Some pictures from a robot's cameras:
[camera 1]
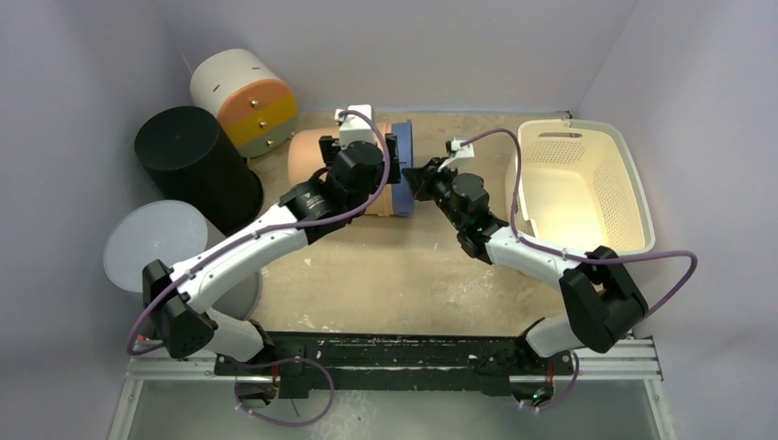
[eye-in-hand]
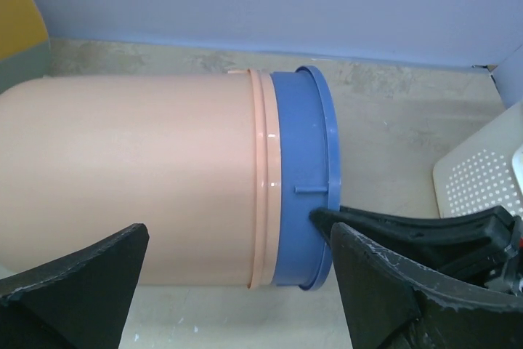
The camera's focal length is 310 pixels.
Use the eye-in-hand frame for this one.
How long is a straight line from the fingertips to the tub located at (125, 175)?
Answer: 12.2 centimetres
